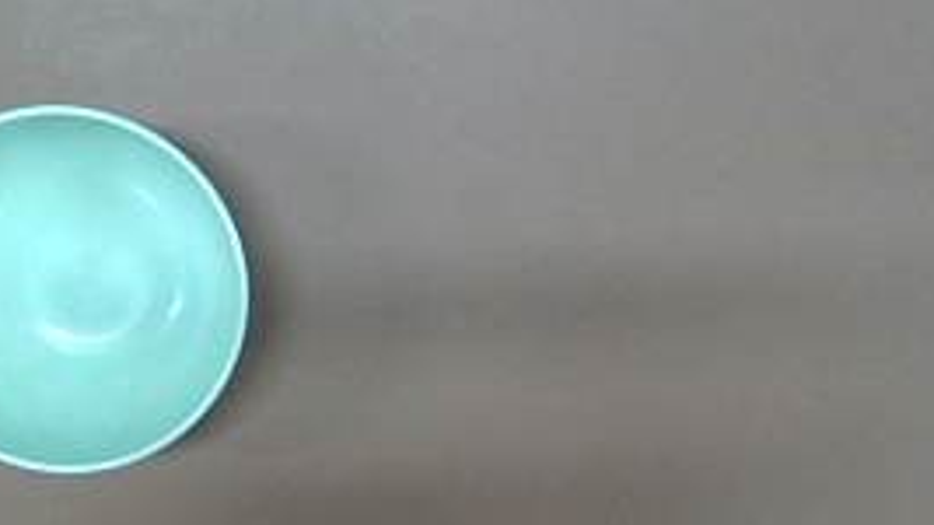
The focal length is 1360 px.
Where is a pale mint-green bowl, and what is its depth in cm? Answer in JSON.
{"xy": [61, 260], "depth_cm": 53.5}
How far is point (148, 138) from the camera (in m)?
0.489
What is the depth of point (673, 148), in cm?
53.1
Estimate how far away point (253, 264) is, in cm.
54.3
